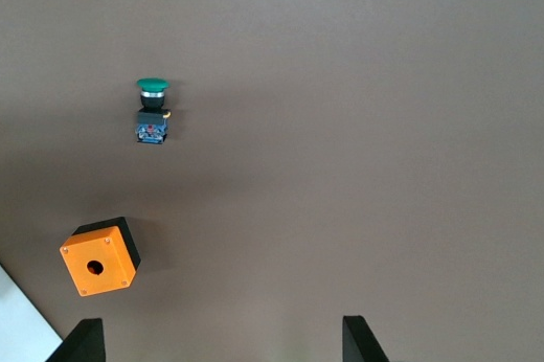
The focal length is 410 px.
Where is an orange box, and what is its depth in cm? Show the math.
Pixel: (99, 255)
Edges: (68, 269), (135, 246)
Size in pixels = √((135 - 68)² + (269 - 246)²) = 71 px
True size ≈ 9.2 cm
Depth = focal length × true size / size in pixels = 410 × 9.2 / 71 = 53.1 cm
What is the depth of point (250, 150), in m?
0.545
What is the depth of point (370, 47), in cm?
50.1
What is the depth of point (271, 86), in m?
0.516
